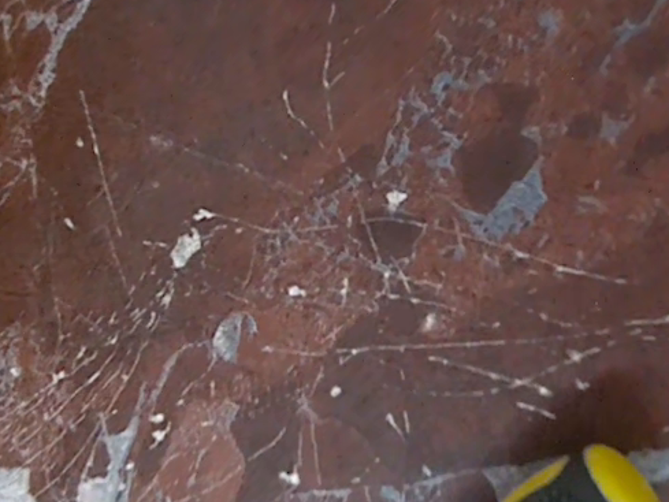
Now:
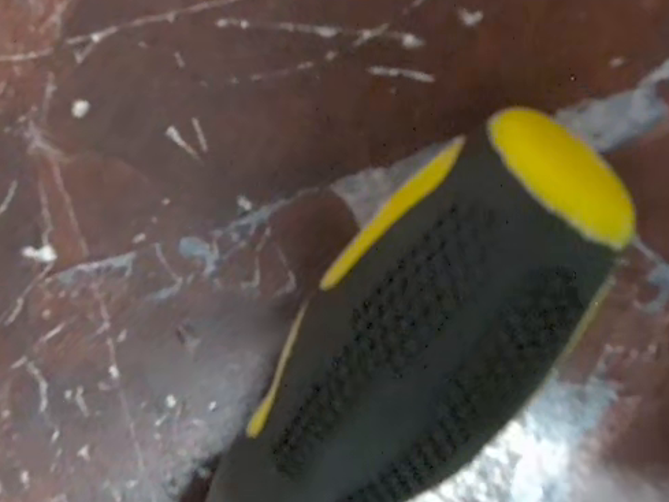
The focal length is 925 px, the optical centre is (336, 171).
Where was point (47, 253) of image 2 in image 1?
[294, 478]
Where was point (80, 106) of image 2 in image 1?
[335, 390]
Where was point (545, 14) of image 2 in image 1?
[626, 392]
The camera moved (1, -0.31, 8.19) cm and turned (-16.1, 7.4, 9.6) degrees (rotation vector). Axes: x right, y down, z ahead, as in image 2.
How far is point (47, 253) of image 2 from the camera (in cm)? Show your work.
Same point in image 1: (294, 478)
Lens distortion: small, but non-square pixels can throw off triangulation
Depth by eye ≈ 12.9 cm
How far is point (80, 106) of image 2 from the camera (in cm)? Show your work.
Same point in image 1: (335, 390)
Lens distortion: small, but non-square pixels can throw off triangulation
Depth by eye ≈ 12.2 cm
